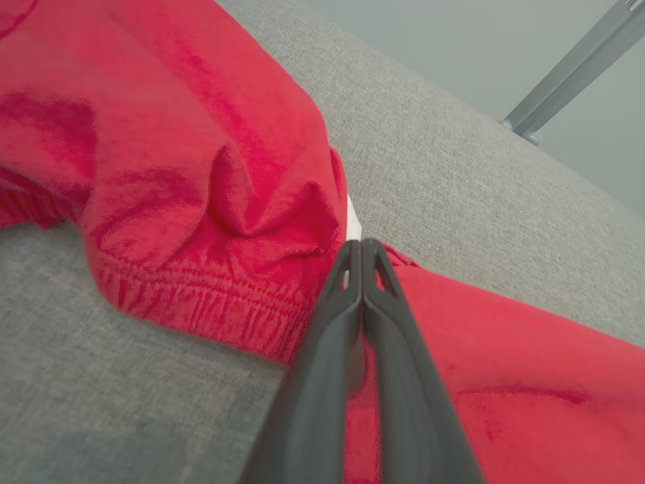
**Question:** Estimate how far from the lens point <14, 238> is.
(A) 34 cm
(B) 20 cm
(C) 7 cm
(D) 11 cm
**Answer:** (D) 11 cm

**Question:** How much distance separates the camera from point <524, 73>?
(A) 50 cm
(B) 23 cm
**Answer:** (A) 50 cm

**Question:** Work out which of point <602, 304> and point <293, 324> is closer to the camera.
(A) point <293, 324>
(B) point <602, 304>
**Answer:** (A) point <293, 324>

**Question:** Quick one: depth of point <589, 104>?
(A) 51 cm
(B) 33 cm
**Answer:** (A) 51 cm

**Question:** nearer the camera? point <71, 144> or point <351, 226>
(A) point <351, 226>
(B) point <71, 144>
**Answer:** (B) point <71, 144>

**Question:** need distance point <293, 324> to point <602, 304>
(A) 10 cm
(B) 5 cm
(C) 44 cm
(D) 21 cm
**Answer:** (D) 21 cm

